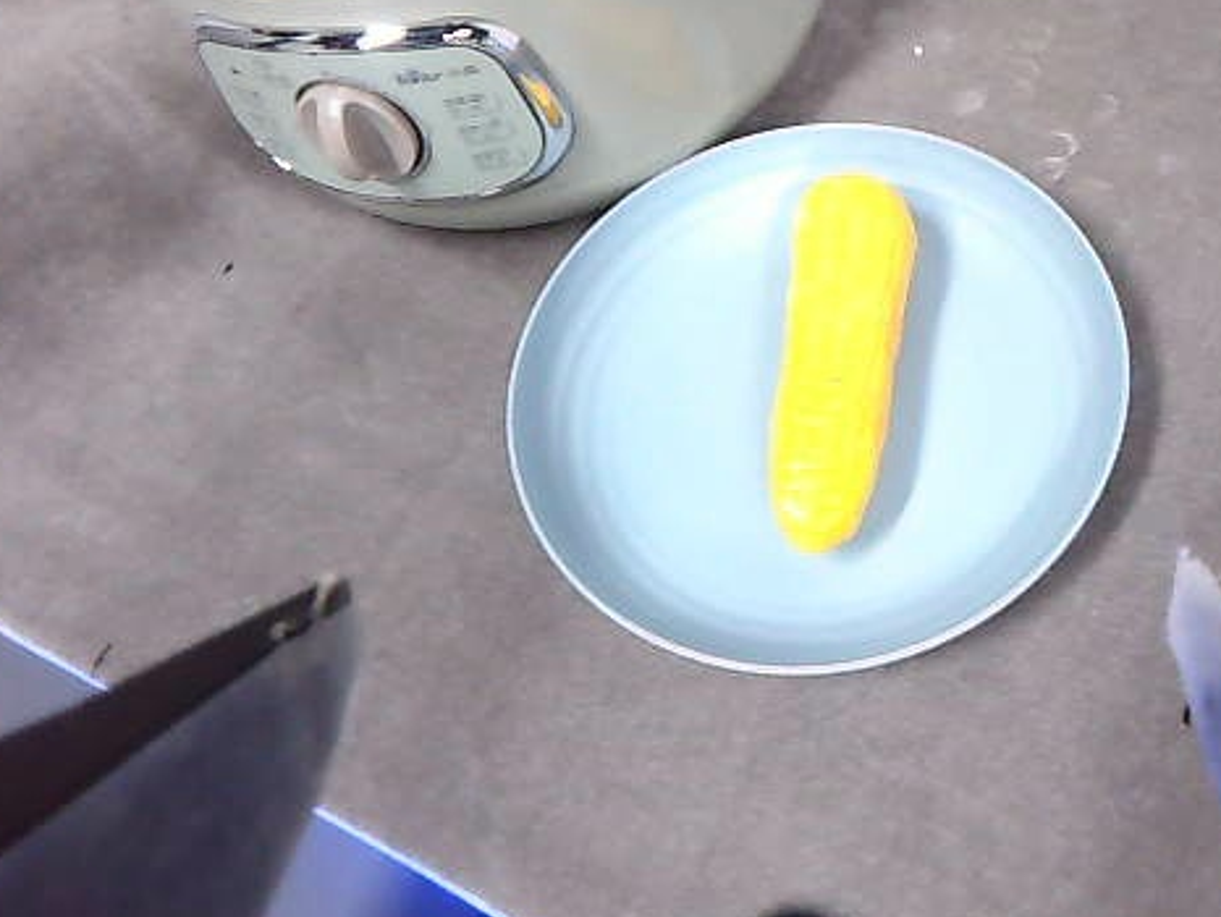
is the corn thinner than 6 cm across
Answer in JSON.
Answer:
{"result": true}
